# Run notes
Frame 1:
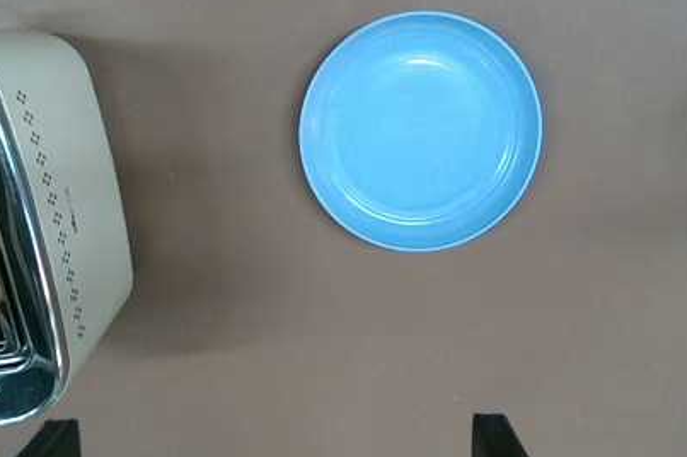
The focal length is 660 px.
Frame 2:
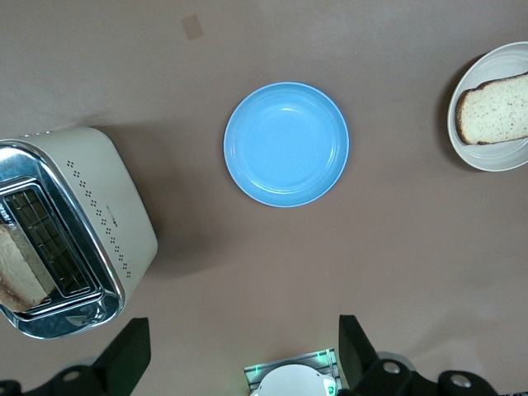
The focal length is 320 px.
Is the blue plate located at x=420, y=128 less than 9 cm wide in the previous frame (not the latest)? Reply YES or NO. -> NO
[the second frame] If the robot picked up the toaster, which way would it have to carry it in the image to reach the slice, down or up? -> up
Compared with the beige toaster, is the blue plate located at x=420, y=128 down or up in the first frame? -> up
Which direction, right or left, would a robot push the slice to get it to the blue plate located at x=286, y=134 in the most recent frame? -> left
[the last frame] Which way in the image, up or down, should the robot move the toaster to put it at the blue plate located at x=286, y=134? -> up
